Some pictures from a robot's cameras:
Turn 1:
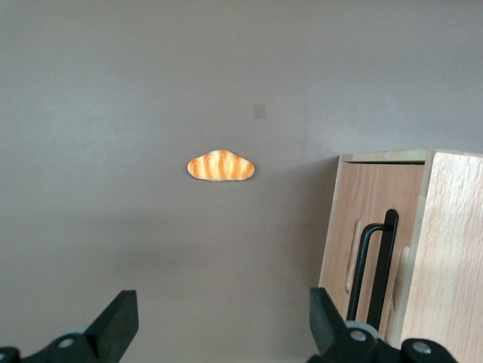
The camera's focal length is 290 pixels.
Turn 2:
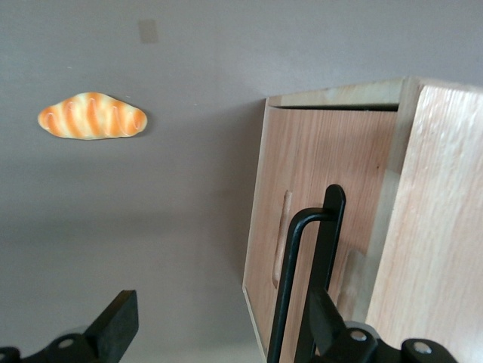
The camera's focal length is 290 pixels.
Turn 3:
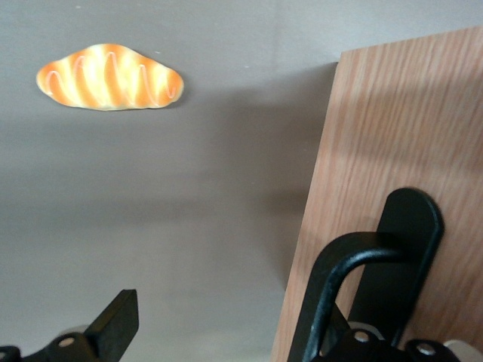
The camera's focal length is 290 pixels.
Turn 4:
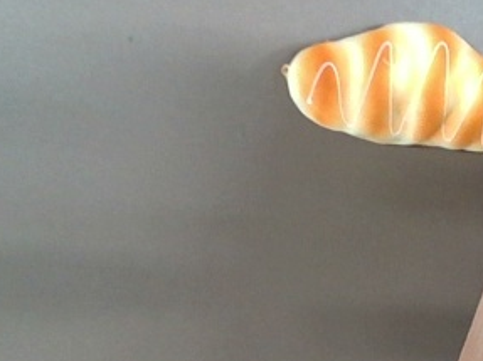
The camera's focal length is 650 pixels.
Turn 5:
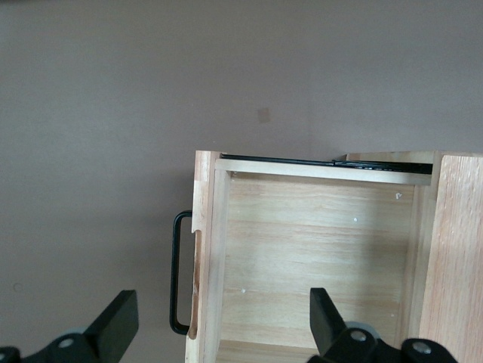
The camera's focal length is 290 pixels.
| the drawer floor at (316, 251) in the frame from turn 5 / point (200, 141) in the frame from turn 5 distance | 34.0 cm |
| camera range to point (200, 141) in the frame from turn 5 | 62.6 cm |
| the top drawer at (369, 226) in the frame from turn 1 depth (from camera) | 36.3 cm |
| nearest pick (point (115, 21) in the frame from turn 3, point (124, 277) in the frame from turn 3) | point (115, 21) in the frame from turn 3 |
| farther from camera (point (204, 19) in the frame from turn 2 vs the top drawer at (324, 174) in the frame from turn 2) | point (204, 19) in the frame from turn 2 |
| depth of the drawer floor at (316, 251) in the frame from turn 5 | 42.3 cm |
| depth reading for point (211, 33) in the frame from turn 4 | 35.0 cm |
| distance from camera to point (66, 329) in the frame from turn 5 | 68.4 cm |
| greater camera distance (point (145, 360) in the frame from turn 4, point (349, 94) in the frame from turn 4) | point (145, 360) in the frame from turn 4 |
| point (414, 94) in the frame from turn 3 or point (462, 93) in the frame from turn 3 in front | point (462, 93) in the frame from turn 3 |
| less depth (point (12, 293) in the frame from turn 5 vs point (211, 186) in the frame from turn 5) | point (211, 186) in the frame from turn 5 |
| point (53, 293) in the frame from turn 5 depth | 67.7 cm |
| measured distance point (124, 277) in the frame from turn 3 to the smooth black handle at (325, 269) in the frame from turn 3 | 33.8 cm |
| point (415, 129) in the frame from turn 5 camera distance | 60.2 cm |
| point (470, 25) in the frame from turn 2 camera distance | 48.7 cm |
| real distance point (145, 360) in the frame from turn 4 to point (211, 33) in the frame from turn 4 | 19.1 cm |
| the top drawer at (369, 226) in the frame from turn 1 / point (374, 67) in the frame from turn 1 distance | 39.7 cm |
